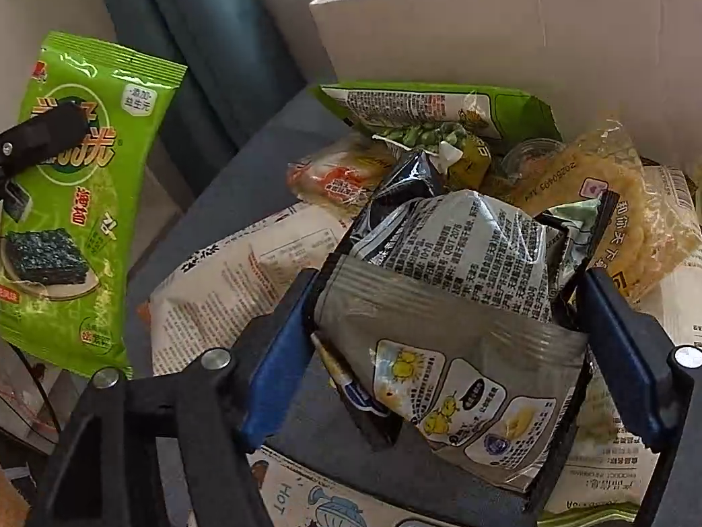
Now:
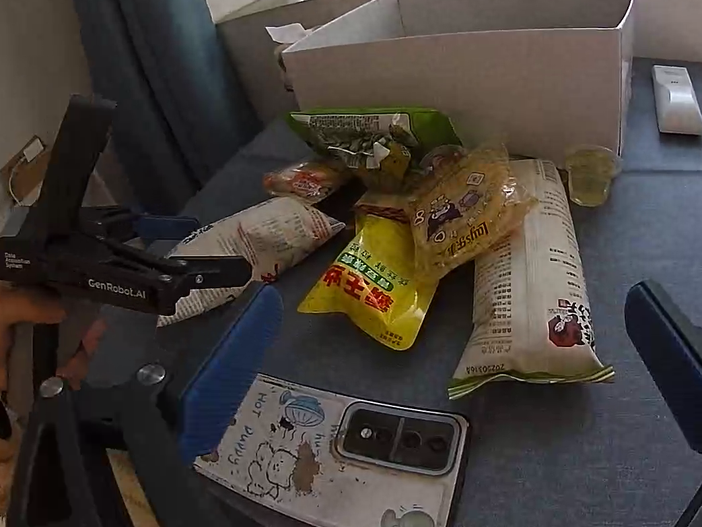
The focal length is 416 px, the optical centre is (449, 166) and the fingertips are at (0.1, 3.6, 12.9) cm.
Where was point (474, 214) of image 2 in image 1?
[603, 254]
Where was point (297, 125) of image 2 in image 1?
[330, 101]
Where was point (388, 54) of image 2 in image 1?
[458, 8]
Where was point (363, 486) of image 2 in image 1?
out of view
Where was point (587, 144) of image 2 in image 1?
out of view
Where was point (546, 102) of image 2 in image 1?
[677, 87]
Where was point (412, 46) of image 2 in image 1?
out of view
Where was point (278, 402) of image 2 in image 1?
[306, 500]
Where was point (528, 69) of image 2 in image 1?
[657, 40]
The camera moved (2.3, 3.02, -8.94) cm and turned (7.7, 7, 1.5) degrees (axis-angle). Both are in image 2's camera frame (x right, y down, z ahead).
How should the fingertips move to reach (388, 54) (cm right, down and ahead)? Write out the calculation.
Same point in image 1: (458, 8)
Lens distortion: too large to triangulate
Depth by eye ≈ 31.1 cm
Right of the camera ≈ -4.7 cm
Down from the camera ≈ -8.7 cm
From the fingertips = (right, down, depth) − fingertips = (-4.7, -8.7, 31.1) − (0.1, 3.6, 12.9) = (-4.8, -12.3, 18.2) cm
Would the fingertips close on that exact spot? no
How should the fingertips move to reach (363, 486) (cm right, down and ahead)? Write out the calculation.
Same point in image 1: out of view, so can't triangulate
Depth by eye ≈ 14.6 cm
Right of the camera ≈ -4.0 cm
Down from the camera ≈ 14.7 cm
From the fingertips = (right, down, depth) − fingertips = (-4.0, 14.7, 14.6) − (0.1, 3.6, 12.9) = (-4.1, 11.1, 1.7) cm
Would the fingertips close on that exact spot? no
